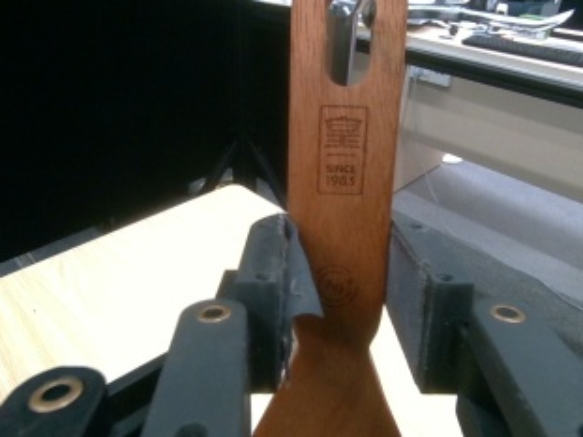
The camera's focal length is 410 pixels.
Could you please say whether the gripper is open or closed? Closed around an object
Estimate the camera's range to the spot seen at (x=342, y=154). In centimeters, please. Looks like 9.0 centimeters.
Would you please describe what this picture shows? A dark two-fingered gripper is around a brown wooden utensil with a slot near its top and a stamped mark reading "SINCE" and a year, with a pale wooden tabletop and a cluttered desk behind it.
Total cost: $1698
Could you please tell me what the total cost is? $1698
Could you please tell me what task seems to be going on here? The gripper seems to be gripping and holding up a wooden utensil.
